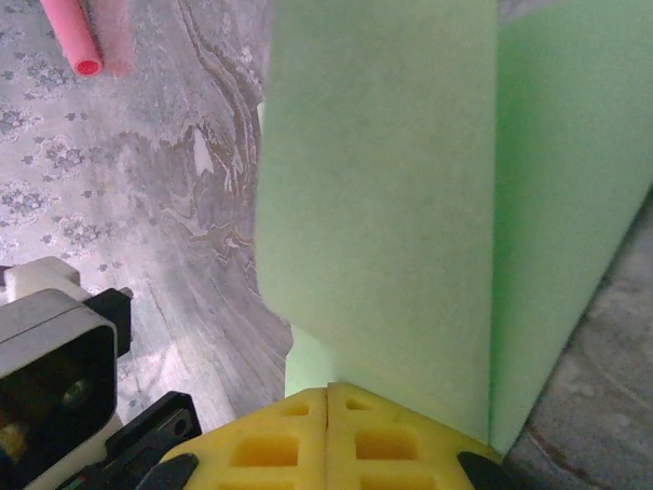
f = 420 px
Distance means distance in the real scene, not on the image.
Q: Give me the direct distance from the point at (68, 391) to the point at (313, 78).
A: 10.2 cm
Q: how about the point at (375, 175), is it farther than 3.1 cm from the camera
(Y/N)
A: Y
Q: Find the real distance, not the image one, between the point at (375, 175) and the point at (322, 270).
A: 2.6 cm
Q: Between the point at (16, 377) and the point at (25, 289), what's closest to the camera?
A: the point at (16, 377)
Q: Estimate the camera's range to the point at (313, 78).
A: 8.1 cm
